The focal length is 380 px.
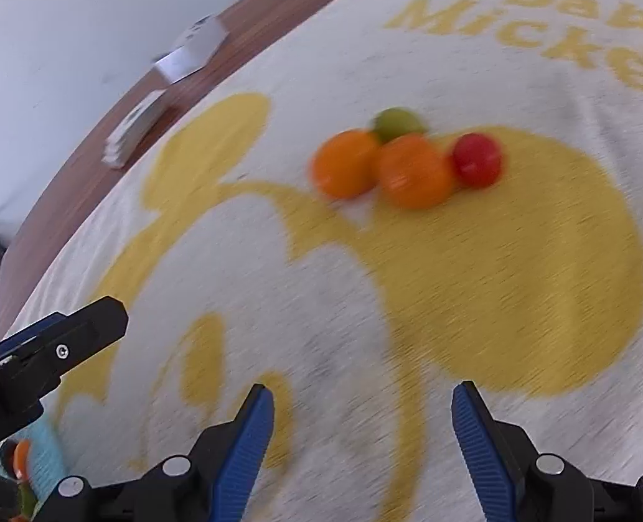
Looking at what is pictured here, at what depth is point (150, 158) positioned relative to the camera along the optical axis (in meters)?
0.39

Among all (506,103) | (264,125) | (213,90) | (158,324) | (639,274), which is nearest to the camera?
(639,274)

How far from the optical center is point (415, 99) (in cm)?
24.0

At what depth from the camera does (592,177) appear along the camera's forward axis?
15.6 cm

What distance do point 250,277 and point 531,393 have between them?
164 mm

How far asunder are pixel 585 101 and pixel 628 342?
0.15m

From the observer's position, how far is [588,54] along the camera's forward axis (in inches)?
7.66

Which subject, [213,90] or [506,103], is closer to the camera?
[506,103]

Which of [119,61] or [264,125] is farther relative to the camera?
[119,61]

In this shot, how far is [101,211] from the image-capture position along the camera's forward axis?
15.43 inches

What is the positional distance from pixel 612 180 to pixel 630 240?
0.04 metres

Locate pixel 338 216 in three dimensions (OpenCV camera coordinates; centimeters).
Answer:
(0.9, -2.5, 21.7)

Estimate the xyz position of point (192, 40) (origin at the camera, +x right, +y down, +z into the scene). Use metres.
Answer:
(-0.192, -0.317, 0.464)

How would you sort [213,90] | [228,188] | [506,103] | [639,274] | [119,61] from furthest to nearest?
[119,61], [213,90], [228,188], [506,103], [639,274]

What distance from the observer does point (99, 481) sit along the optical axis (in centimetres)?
21.0

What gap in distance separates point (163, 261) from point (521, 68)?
295 millimetres

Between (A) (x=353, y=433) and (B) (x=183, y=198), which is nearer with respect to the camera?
(A) (x=353, y=433)

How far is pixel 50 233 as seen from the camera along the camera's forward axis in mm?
497

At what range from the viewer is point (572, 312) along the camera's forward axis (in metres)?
0.13

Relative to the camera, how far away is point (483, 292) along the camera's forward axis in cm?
15.7

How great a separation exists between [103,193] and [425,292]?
43.6 centimetres

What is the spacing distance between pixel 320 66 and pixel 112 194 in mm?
274

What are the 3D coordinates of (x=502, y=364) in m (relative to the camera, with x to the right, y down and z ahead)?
(0.072, 0.041, 0.138)
